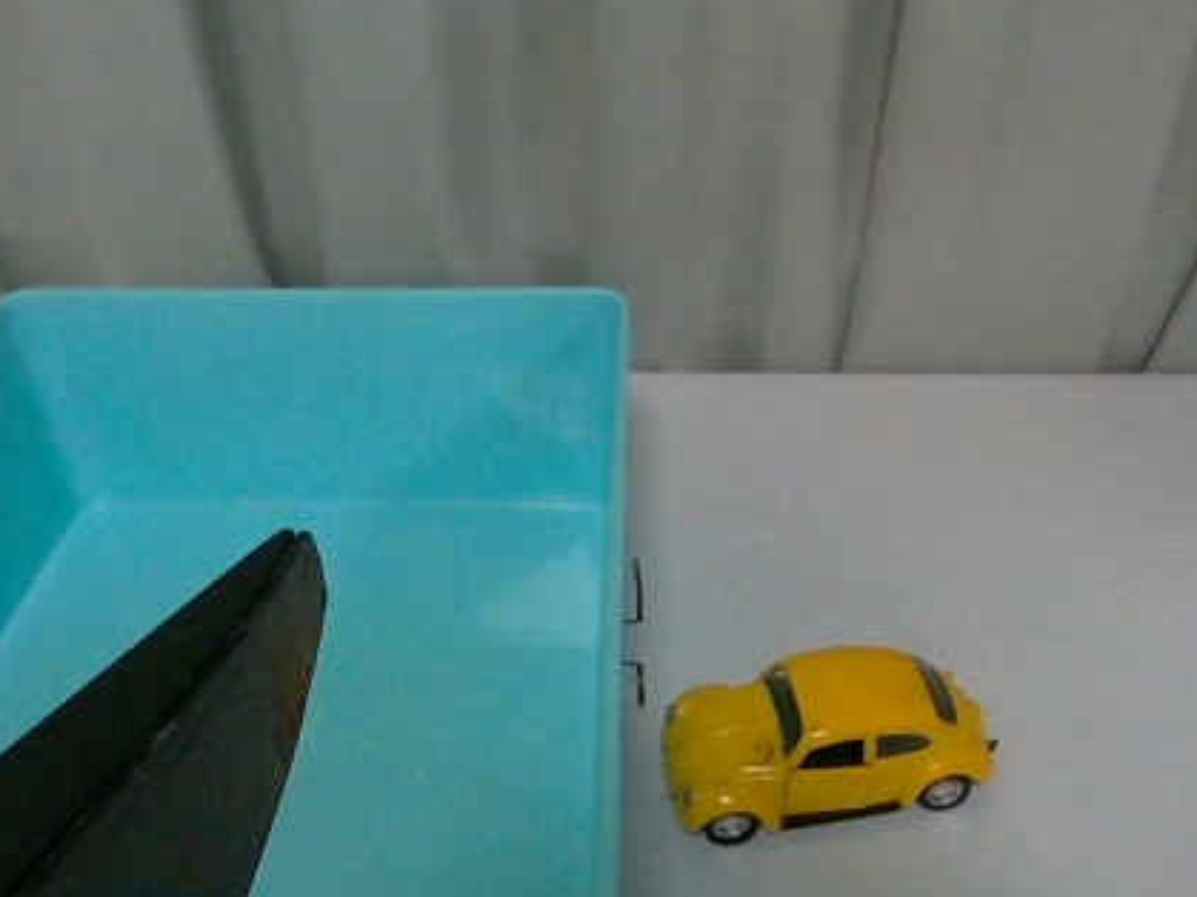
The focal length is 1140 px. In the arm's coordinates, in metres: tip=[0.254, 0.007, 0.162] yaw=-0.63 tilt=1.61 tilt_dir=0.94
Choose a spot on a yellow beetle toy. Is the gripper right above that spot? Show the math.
Yellow beetle toy: at (827, 741)
Going straight down, the gripper lands: below the image
Error right in the image ≈ 0.047 m
Error up in the image ≈ 0.162 m
Image right, in the arm's axes = (cos(yaw), sin(yaw)) = (cos(-0.63), sin(-0.63)) = (0.808, -0.589)
Image up, in the arm's axes = (-sin(yaw), cos(yaw)) = (0.589, 0.808)
Move = error right * image right + error up * image up = 0.047 * (0.808, -0.589) + 0.162 * (0.589, 0.808) = (0.133, 0.103) m
New position = tip + move = (0.254, 0.007) + (0.133, 0.103) = (0.387, 0.110) m
Length of the move = sqrt(0.133^2 + 0.103^2) = 0.168 m
Lined up (within 0.02 m)? 0.168 >= 0.02, so no
